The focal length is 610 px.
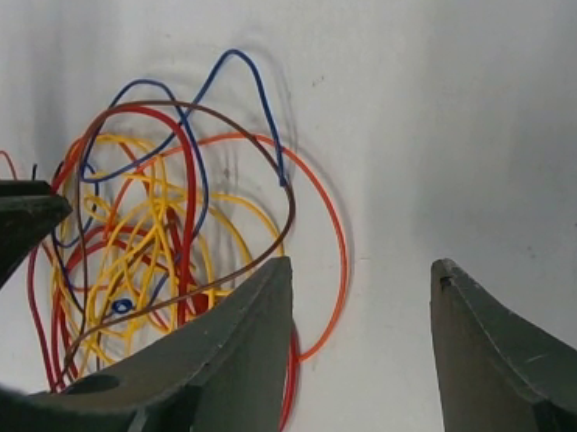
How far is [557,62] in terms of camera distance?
0.148 m

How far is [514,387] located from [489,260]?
104mm

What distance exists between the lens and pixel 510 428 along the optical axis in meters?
0.066

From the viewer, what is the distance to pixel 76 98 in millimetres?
327

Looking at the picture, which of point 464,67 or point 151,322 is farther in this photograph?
point 151,322

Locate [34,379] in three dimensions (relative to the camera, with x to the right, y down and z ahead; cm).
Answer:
(-16.0, 10.4, 41.0)

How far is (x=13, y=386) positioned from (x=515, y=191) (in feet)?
1.282

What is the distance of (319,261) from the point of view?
0.712ft

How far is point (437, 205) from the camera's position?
0.589ft

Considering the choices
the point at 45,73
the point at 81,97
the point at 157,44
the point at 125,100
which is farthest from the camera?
the point at 45,73

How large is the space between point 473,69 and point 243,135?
3.95 inches

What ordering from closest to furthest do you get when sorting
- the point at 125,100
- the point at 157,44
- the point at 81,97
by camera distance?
the point at 157,44, the point at 125,100, the point at 81,97

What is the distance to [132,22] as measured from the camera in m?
0.283

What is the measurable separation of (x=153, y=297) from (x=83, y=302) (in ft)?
0.255

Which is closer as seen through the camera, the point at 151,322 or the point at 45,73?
the point at 151,322

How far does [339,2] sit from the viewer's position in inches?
7.74

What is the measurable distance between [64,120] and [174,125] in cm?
11.0

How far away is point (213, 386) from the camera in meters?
0.077

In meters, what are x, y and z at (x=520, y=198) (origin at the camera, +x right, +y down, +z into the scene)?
(0.063, -0.005, 0.160)

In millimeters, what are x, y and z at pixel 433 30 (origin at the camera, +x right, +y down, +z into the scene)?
(42, -54, 173)

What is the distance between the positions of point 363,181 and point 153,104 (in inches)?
4.34

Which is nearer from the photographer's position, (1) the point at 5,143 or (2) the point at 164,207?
(2) the point at 164,207

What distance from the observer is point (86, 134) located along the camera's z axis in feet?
1.024
